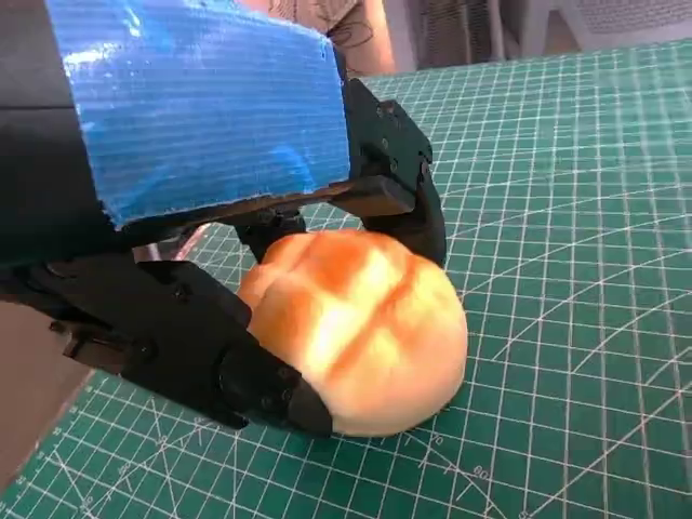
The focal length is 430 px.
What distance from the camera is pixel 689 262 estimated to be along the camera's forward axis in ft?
0.496

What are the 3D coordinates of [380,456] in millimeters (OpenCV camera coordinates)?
(11, 62, 134)

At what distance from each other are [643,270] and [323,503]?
138 mm

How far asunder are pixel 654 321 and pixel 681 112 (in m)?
0.131

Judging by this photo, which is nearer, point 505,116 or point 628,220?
point 628,220

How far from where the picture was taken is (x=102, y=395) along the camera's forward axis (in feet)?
0.602

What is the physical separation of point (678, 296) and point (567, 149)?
0.317ft

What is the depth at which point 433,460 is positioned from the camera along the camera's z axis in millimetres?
129

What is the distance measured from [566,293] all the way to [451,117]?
149 millimetres

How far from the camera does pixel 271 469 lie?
14.0cm

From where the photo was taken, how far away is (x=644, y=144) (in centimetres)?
19.9

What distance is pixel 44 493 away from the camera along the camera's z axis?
6.19 inches

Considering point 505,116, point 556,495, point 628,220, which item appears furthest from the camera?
point 505,116

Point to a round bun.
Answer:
(357, 325)

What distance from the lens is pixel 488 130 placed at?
242 millimetres

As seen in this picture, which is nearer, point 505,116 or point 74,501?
point 74,501

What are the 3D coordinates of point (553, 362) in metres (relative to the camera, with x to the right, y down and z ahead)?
(0.069, 0.033, 0.140)

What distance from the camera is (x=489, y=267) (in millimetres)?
174
